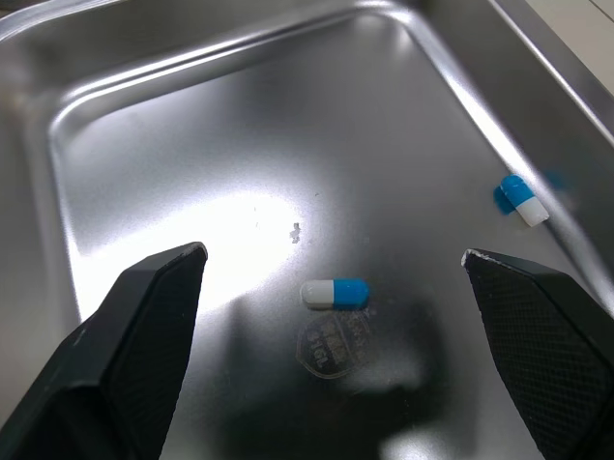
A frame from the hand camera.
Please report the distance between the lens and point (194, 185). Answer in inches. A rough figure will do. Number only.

5

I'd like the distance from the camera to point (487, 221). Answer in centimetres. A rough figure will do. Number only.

13

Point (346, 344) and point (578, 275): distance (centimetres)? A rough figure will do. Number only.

8

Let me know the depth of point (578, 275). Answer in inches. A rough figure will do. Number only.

5

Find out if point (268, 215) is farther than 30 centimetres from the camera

No.

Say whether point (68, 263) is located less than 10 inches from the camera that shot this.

Yes.

